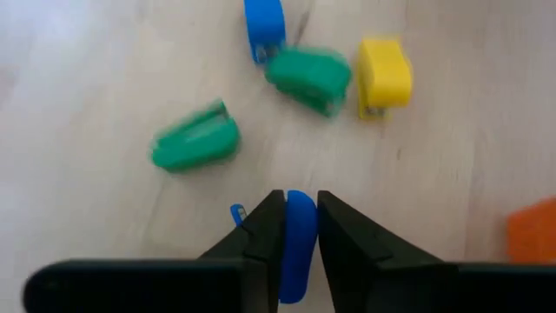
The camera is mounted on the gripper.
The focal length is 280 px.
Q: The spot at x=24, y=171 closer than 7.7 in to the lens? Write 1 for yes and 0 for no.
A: 1
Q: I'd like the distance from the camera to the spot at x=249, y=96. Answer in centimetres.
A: It's about 14.3 cm away.
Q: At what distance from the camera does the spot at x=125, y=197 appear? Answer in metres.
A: Somewhere near 0.131 m.
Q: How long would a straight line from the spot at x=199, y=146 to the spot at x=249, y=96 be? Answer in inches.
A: Just about 1.6 in.
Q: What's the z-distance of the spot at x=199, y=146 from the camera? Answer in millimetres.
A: That's 121 mm.
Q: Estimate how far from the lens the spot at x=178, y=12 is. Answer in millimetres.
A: I'd say 155 mm.
